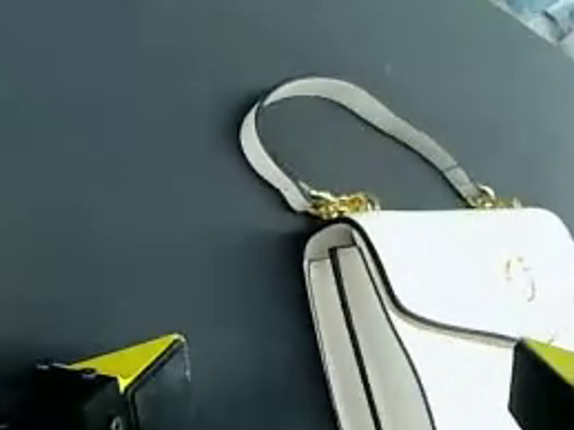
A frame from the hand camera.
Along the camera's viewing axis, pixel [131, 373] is 0.089 m out.
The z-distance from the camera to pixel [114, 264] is 0.183 m.
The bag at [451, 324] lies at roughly 0.187 m from the camera.
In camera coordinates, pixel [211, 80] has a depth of 0.244 m.
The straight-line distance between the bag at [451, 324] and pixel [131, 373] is 0.141 m.
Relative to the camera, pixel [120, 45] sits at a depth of 0.220 m.
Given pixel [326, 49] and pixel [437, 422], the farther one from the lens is pixel [326, 49].
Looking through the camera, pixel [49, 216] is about 0.175 m away.
